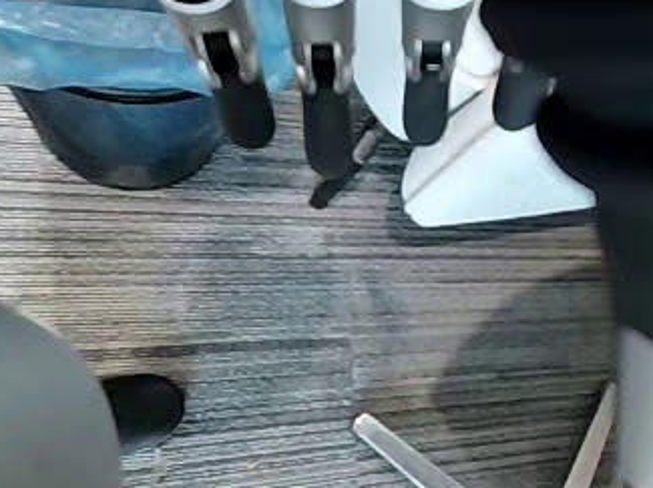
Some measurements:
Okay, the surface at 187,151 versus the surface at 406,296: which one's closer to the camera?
the surface at 187,151
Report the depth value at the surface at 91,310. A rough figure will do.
571 millimetres
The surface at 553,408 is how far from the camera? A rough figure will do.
682 millimetres
